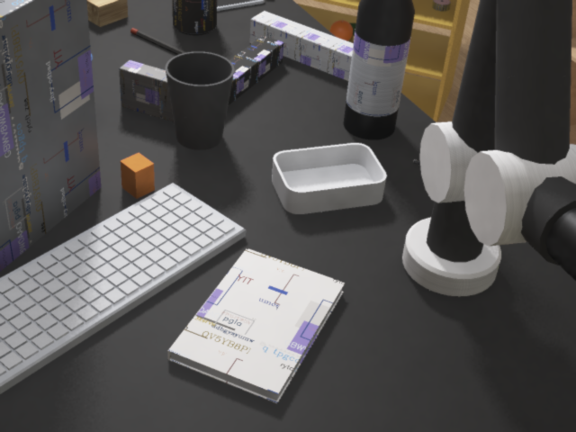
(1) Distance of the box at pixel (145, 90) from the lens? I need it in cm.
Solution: 126.2 centimeters
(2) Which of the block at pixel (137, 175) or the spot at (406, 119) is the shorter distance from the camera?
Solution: The block at pixel (137, 175)
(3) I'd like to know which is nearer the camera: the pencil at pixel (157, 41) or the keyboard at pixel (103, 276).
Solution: The keyboard
